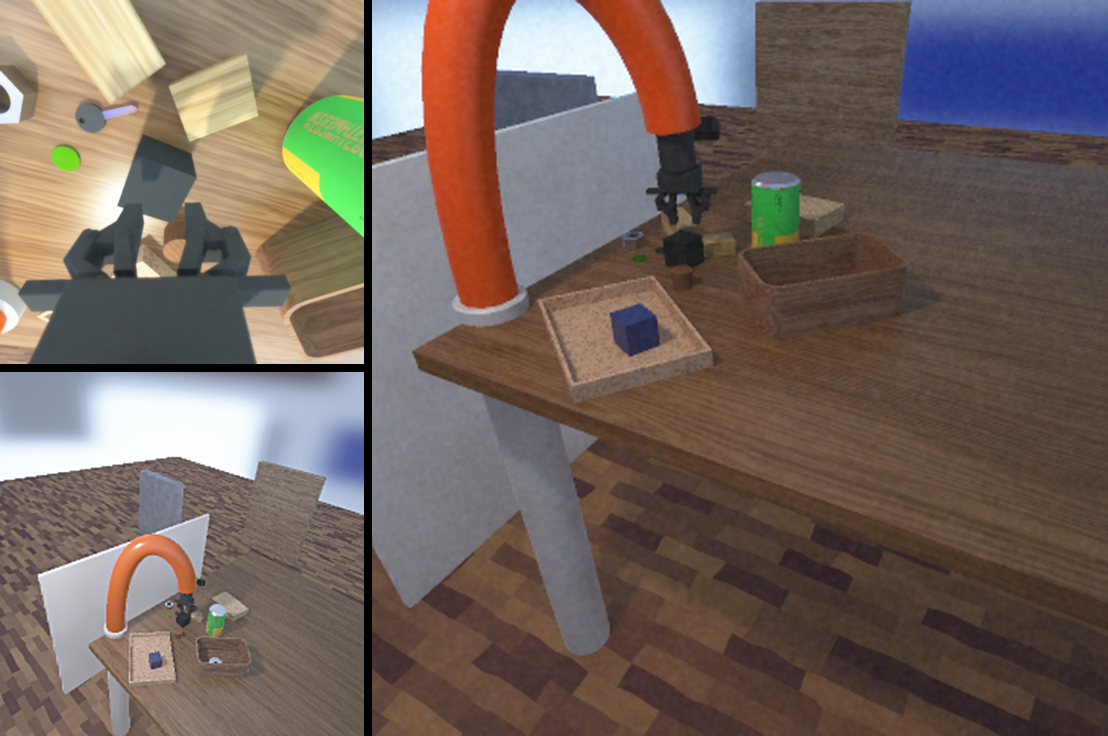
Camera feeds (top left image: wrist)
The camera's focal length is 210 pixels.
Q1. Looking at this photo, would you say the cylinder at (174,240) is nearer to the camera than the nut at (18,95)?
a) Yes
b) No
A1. b

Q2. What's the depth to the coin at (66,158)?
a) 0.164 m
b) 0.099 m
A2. a

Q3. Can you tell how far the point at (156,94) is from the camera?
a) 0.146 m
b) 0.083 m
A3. a

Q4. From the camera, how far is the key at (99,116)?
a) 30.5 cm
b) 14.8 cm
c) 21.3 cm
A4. b

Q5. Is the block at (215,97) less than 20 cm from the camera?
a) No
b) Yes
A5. b

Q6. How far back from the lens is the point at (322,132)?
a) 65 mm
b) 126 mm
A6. b

